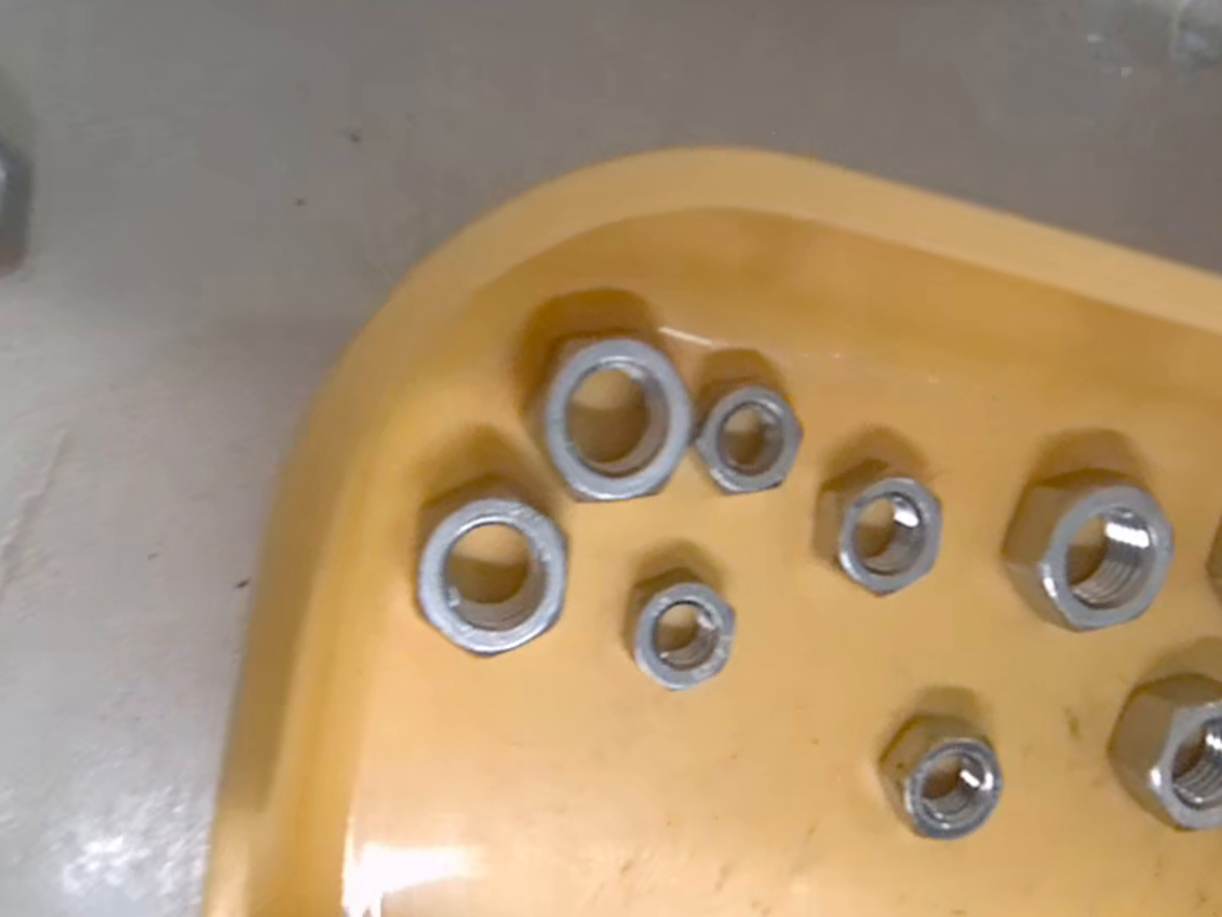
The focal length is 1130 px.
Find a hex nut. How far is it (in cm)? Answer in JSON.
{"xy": [1085, 543], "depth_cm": 20.0}
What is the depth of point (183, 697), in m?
0.18
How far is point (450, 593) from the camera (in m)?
0.18
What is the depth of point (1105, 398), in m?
0.19
